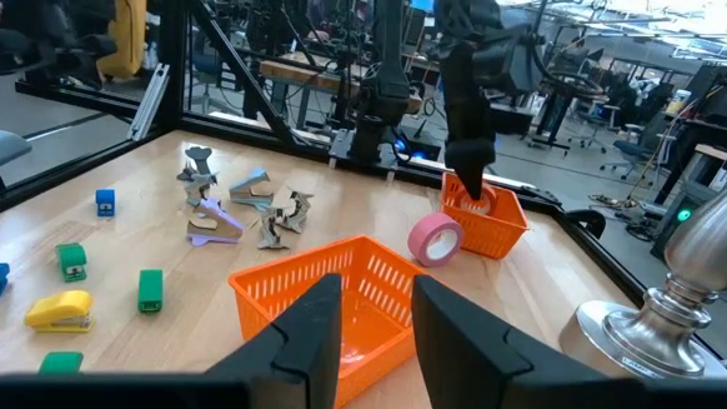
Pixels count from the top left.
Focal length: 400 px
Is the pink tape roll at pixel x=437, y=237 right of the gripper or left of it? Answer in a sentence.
In this image, the pink tape roll at pixel x=437, y=237 sits on the gripper's right.
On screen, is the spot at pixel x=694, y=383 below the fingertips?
Yes.
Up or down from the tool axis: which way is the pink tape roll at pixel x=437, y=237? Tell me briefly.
The gripper should go down.
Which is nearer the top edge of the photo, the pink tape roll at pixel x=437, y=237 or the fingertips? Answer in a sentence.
The pink tape roll at pixel x=437, y=237 is nearer the top of the photo than the fingertips.
